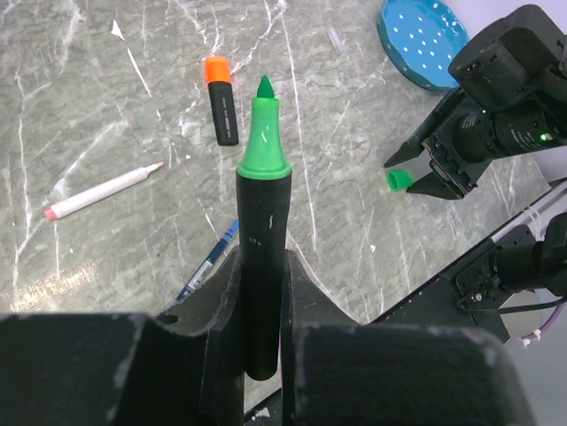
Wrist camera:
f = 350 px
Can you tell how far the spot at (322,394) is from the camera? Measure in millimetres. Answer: about 30 millimetres
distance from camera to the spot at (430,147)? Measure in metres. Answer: about 0.383 metres
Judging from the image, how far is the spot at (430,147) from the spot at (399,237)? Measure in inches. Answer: about 4.9 inches
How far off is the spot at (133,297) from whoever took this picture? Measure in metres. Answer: about 0.314 metres
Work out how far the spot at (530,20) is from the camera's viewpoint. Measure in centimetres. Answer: about 25.5 centimetres
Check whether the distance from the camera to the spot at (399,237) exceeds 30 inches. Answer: no
